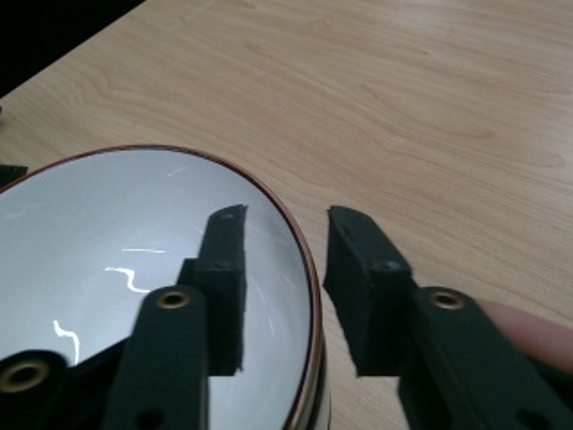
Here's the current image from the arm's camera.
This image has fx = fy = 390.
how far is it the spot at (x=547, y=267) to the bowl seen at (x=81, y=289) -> 23.1 centimeters
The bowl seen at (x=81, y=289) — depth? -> 17.4 centimeters
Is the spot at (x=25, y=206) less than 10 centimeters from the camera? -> no
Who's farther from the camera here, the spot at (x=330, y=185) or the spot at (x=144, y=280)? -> the spot at (x=330, y=185)
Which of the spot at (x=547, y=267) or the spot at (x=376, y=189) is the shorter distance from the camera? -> the spot at (x=547, y=267)
